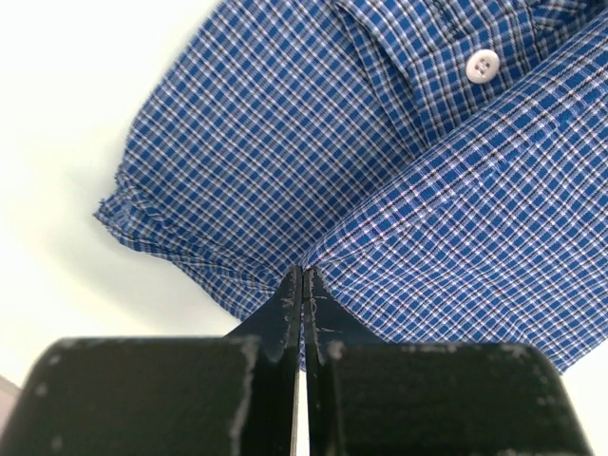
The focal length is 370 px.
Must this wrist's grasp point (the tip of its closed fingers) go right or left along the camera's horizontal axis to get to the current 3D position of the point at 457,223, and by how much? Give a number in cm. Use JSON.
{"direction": "right", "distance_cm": 6.9}

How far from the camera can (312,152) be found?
0.177 meters

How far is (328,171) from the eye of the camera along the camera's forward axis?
178 mm

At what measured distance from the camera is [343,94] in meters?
0.168

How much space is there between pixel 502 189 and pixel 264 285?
0.410 feet

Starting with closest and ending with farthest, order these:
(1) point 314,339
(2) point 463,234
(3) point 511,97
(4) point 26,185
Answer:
(1) point 314,339
(3) point 511,97
(2) point 463,234
(4) point 26,185

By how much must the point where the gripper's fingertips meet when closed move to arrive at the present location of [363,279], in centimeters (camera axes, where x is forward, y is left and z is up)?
(2.2, -2.9, -0.7)

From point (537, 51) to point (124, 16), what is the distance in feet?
0.598

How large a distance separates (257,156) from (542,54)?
0.128 metres

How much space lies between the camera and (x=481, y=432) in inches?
1.13

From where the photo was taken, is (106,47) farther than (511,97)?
Yes

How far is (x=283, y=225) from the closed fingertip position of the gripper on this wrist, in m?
0.044

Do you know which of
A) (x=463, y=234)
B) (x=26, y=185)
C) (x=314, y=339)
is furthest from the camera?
(x=26, y=185)

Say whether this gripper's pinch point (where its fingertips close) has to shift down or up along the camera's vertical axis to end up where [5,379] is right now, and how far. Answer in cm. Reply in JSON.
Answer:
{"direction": "down", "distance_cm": 8.6}

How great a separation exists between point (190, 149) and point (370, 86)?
0.292 ft

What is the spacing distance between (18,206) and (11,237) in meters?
0.021

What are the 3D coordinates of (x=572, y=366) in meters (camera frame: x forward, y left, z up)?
(0.209, -0.154, -0.080)

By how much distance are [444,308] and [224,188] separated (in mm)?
125

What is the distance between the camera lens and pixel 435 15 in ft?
0.487

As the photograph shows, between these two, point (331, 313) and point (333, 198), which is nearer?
point (331, 313)

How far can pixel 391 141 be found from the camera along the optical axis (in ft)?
0.560

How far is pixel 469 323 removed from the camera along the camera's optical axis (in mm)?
186

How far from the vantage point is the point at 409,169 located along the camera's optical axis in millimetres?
148

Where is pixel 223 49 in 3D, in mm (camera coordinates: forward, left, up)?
(161, 36, 78)

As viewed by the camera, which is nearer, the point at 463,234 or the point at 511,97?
the point at 511,97

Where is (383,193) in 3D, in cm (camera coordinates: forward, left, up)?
(15.0, -3.1, 1.4)

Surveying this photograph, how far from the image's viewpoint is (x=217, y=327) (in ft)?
0.719
